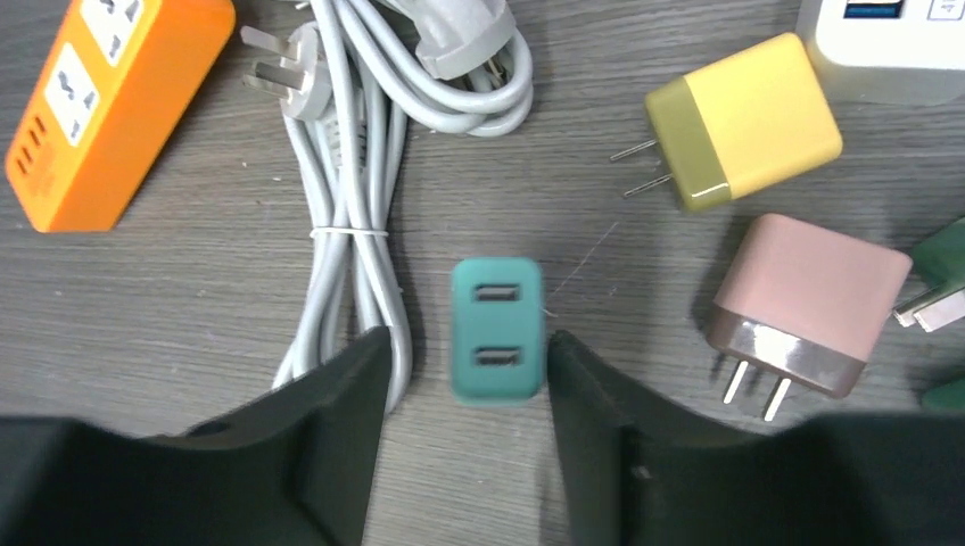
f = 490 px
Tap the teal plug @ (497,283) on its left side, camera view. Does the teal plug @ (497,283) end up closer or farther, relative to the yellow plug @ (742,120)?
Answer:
Closer
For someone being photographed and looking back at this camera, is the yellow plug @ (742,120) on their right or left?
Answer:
Left
